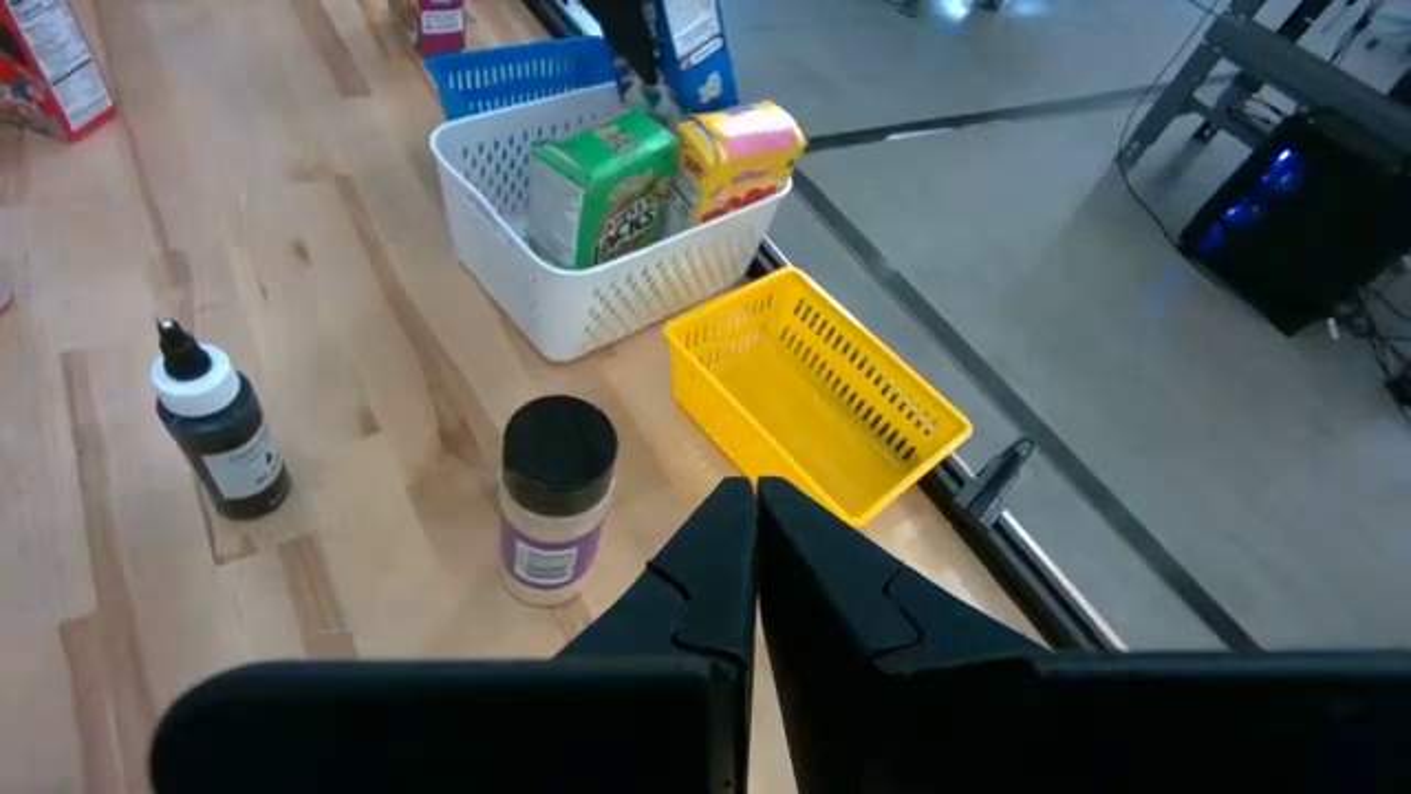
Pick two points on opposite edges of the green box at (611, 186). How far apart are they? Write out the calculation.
Physical size ≈ 9.2 cm
Edge pixels: (528, 220), (677, 160)
Size in pixels = sqrt((677 - 528)^2 + (220 - 160)^2) = 161 px
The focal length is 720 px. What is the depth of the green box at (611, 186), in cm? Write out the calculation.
Depth = focal length * physical size / size in pixels = 720 * 9.2 / 161 = 41.1 cm
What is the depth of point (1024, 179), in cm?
234.7
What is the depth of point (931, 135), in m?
2.399
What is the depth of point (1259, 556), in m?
1.558
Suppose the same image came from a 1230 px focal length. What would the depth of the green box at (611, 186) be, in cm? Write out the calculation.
Depth = focal length * physical size / size in pixels = 1230 * 9.2 / 161 = 70.3 cm
